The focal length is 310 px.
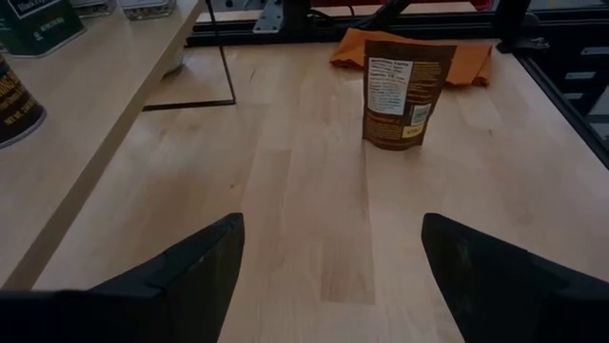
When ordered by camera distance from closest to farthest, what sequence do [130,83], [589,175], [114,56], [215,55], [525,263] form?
[525,263], [130,83], [114,56], [589,175], [215,55]

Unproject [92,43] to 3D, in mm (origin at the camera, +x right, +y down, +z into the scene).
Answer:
(-184, -113, 262)

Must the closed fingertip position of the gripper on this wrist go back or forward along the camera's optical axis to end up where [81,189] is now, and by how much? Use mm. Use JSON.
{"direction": "forward", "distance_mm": 42}

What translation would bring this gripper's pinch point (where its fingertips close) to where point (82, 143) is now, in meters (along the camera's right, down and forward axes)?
(-0.134, -0.036, 0.059)

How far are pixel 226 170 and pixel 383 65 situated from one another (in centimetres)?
20.1

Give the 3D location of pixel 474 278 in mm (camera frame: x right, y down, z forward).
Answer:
(44, 27, 79)

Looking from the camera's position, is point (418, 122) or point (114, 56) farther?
point (418, 122)

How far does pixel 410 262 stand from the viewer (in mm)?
262

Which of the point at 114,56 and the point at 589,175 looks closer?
the point at 114,56

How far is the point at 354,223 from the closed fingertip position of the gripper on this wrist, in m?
0.188

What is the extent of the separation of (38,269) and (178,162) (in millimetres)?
250

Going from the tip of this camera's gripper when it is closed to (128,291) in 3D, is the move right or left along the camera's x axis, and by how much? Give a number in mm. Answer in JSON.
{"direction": "left", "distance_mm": 43}

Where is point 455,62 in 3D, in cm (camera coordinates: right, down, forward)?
(22.6, -17.0, 46.5)

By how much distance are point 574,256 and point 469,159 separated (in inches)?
5.02

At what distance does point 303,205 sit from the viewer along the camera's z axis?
12.28 inches

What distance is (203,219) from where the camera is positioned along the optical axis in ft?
1.009

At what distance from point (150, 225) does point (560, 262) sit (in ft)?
1.218

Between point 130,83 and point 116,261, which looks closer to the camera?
point 130,83

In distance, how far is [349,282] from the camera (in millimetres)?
254

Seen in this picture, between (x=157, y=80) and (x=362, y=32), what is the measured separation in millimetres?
398

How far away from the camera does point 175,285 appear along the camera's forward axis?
61 millimetres

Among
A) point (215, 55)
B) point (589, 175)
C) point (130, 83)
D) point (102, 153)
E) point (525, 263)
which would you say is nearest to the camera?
point (525, 263)

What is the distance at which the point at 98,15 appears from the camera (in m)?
0.305

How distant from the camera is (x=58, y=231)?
0.138 metres

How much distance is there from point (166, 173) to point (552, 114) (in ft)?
1.564

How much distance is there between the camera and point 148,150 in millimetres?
387

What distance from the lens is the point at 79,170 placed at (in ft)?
0.506
